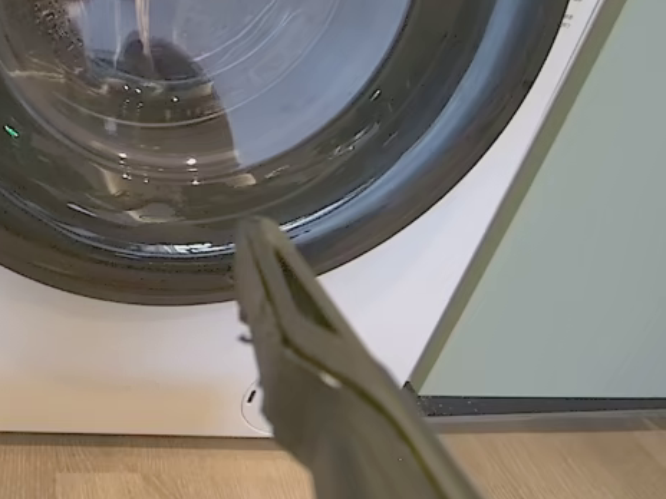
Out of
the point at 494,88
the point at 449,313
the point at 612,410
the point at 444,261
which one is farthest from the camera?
the point at 612,410

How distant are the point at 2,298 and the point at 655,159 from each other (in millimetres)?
594

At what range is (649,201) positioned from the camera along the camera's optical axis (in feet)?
2.52

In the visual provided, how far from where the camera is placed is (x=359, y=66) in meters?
0.53

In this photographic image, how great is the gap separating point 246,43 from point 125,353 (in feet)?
0.98

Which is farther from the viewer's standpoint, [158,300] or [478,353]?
[478,353]

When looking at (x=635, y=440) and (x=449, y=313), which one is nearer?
(x=449, y=313)

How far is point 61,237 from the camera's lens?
0.50m

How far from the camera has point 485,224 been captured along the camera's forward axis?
686 mm

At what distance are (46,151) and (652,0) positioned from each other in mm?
487

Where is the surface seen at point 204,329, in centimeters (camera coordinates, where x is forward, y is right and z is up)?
(63.9, -11.3, -7.3)

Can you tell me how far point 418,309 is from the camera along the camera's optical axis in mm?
722

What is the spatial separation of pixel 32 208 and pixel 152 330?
0.596ft

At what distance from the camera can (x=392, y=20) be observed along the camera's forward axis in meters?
0.52

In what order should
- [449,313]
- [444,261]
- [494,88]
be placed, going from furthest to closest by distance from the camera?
1. [449,313]
2. [444,261]
3. [494,88]

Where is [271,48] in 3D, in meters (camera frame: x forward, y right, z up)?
(0.522, -0.042, 0.149)

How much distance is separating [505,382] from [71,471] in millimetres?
475

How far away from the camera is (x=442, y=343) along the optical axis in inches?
31.08

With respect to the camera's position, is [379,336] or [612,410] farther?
[612,410]

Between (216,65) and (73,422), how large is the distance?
1.237ft

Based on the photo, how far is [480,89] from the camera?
0.55 meters

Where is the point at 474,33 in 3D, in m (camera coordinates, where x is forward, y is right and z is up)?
(0.523, 0.097, 0.151)

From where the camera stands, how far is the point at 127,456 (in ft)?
2.34
